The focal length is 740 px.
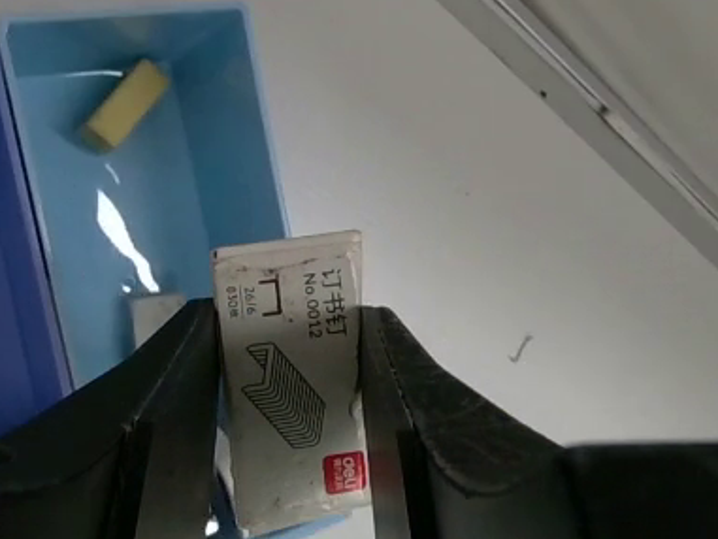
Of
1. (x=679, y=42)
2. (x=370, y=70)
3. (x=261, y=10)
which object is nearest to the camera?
(x=261, y=10)

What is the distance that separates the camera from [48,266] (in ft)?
0.637

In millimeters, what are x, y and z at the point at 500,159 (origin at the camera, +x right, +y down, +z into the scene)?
(71, -56, 376)

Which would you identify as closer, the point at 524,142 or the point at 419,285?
the point at 419,285

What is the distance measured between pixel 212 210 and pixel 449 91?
0.143 metres

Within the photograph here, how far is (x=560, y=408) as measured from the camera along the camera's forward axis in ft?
1.300

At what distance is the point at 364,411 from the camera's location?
146mm

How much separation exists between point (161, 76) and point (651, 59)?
10.68 inches

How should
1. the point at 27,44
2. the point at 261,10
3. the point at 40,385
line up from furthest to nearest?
1. the point at 261,10
2. the point at 40,385
3. the point at 27,44

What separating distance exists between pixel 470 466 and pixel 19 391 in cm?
22.4

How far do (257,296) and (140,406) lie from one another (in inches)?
1.93

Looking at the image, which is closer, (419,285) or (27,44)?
(27,44)

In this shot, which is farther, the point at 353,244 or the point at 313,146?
the point at 313,146

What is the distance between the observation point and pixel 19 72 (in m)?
0.242

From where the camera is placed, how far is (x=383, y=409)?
0.111m

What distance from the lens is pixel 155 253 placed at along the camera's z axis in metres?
0.279

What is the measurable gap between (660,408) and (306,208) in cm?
25.5

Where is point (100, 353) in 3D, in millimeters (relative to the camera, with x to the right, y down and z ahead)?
(-95, 31, 268)

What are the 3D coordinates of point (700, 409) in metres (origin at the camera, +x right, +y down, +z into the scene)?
(0.206, 0.084, 0.458)

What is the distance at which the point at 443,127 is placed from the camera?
35.7 centimetres

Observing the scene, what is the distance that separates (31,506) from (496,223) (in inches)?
13.24

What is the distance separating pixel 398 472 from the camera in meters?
0.091

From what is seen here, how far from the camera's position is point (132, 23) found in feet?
0.705
